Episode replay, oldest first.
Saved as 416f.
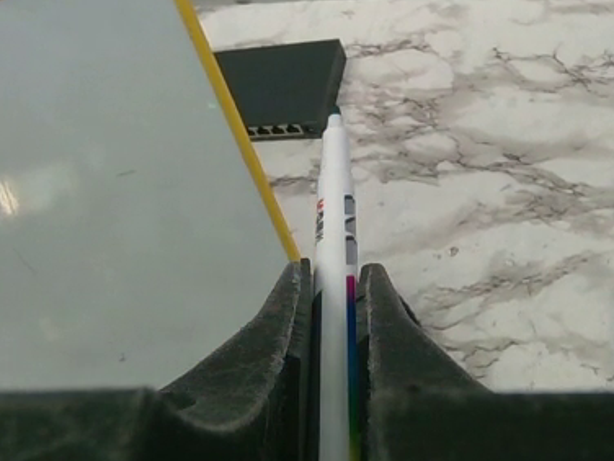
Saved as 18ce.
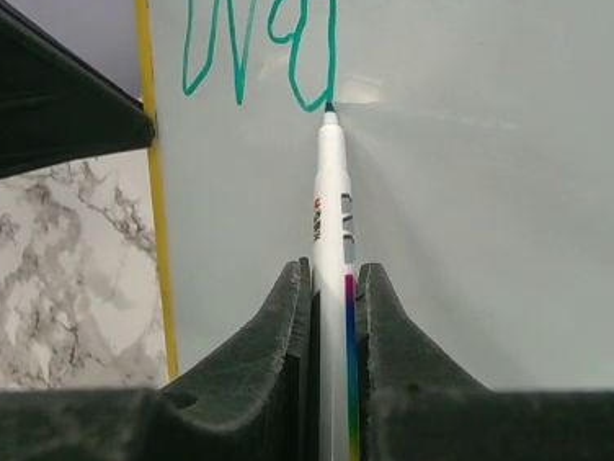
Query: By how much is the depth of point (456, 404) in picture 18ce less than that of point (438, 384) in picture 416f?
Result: 1.9 inches.
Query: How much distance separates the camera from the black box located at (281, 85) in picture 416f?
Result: Approximately 23.0 inches.
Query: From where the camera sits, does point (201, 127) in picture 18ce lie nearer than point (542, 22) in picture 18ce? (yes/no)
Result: No.
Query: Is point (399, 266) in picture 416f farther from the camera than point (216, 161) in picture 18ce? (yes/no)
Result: Yes.
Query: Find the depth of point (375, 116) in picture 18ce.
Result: Approximately 7.3 inches.
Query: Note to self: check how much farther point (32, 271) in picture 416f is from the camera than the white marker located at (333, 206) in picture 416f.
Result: Approximately 9.3 inches.
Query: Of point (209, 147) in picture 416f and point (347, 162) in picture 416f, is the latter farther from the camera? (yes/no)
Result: No.
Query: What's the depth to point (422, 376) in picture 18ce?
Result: Approximately 3.4 inches.
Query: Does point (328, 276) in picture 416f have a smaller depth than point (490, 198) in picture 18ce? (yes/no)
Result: Yes.
